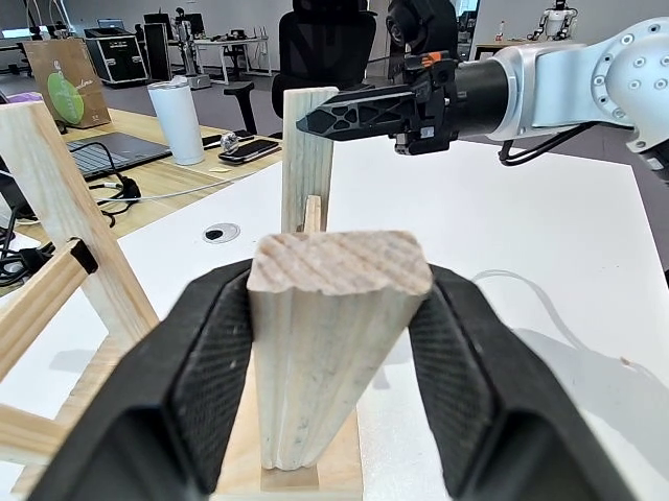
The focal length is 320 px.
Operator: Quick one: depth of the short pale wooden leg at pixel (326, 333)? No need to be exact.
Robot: Approx. 0.08 m
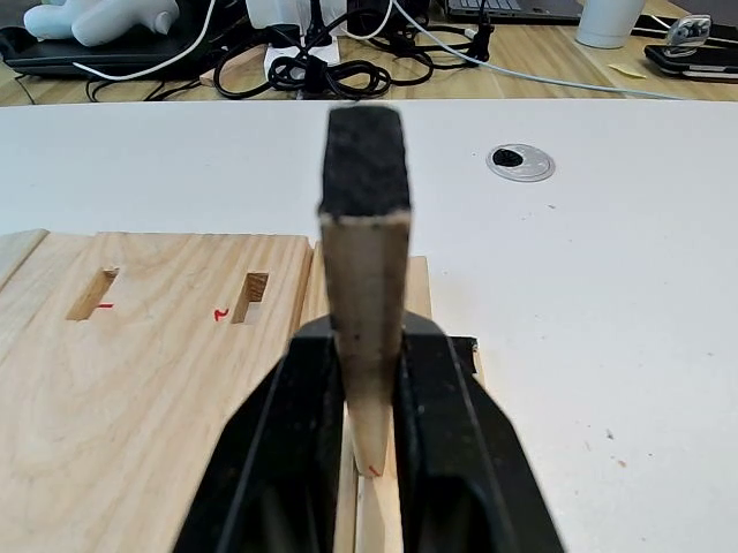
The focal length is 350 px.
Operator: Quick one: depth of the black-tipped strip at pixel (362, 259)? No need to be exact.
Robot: Approx. 0.05 m
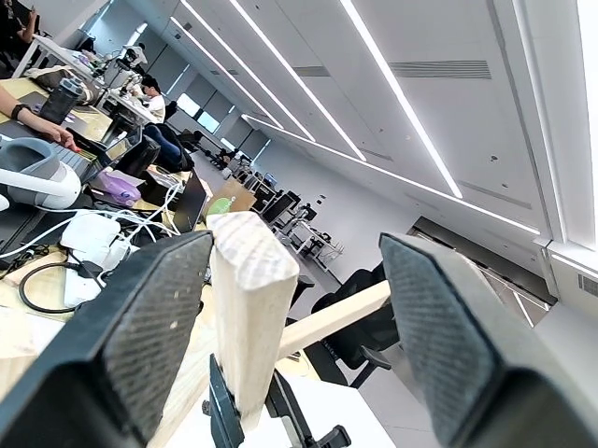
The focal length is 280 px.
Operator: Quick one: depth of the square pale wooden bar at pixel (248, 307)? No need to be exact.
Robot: Approx. 0.11 m
